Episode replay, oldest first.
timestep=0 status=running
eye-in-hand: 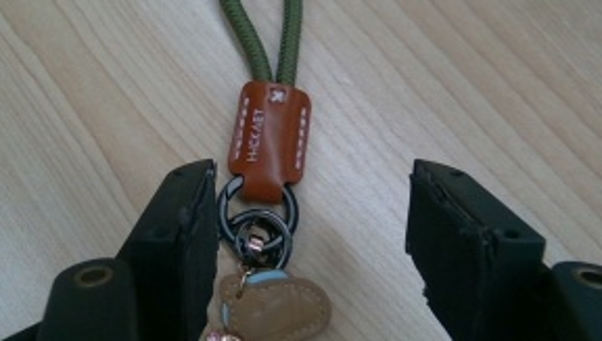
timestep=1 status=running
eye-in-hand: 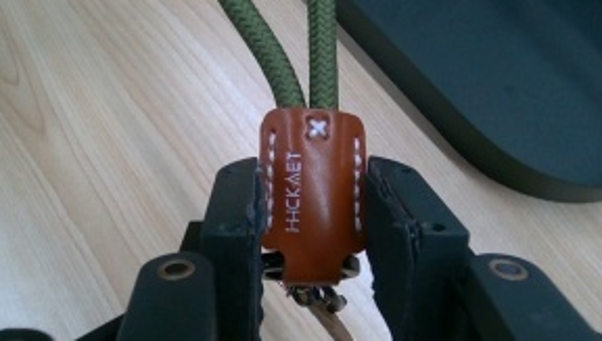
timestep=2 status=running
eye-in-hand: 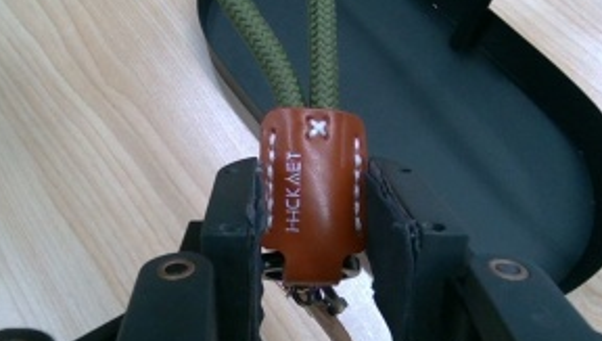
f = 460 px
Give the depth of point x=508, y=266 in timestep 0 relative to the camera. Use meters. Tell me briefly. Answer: Around 0.072 m.
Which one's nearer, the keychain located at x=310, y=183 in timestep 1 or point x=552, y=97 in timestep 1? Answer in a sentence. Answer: The keychain located at x=310, y=183 in timestep 1 is nearer the lens.
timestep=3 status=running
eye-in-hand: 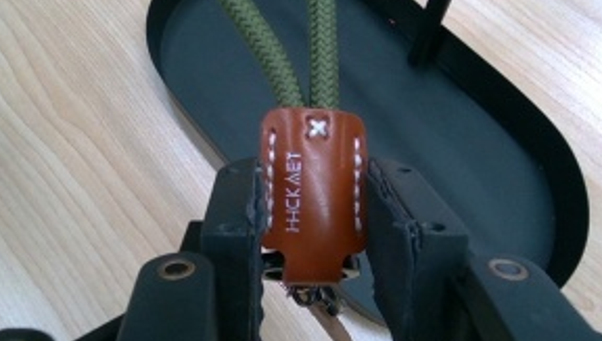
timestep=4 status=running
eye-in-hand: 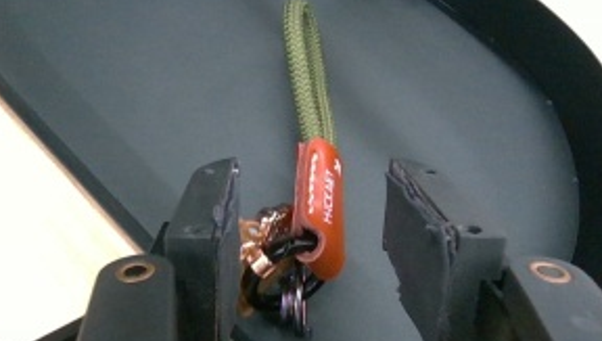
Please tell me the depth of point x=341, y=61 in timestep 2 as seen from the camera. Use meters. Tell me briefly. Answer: 0.307 m from the camera.
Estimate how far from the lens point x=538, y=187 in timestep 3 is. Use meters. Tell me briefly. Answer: Close to 0.276 m.
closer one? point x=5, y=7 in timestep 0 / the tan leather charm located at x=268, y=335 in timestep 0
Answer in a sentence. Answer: The tan leather charm located at x=268, y=335 in timestep 0 is in front.
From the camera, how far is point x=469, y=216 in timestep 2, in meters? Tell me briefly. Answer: 0.270 m from the camera.
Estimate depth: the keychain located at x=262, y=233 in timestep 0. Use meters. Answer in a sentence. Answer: It's about 0.150 m away.
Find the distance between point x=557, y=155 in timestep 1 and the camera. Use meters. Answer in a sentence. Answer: I'd say 0.257 m.
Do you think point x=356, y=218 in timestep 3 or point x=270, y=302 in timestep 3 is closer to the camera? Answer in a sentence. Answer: It looks like point x=356, y=218 in timestep 3 is nearer.
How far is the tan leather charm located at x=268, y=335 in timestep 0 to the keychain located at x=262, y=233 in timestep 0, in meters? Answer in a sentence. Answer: I get 0.032 m.
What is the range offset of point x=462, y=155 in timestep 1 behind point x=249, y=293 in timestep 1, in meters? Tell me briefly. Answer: Close to 0.178 m.
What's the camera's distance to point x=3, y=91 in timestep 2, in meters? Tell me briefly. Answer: 0.296 m or so.
